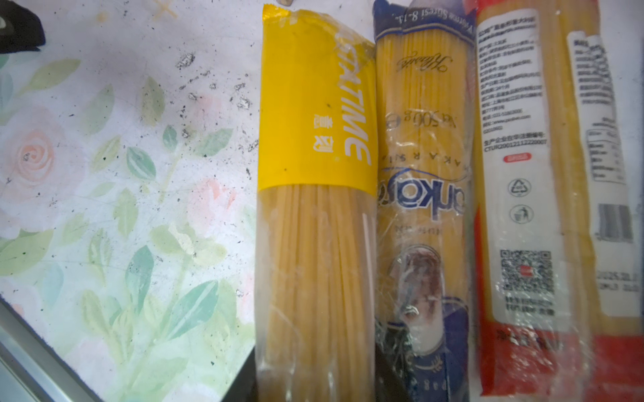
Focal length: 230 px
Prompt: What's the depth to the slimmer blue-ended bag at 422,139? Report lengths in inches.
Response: Estimated at 5.5 inches.

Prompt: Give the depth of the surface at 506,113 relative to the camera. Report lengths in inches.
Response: Estimated at 5.7 inches.

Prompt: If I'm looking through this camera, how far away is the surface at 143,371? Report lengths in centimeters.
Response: About 17.2 centimeters.

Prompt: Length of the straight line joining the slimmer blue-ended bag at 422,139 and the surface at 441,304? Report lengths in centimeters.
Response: Roughly 9.2 centimeters.

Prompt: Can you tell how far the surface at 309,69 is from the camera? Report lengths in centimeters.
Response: I'd estimate 9.2 centimeters.

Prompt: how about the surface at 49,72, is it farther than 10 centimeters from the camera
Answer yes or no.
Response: Yes.

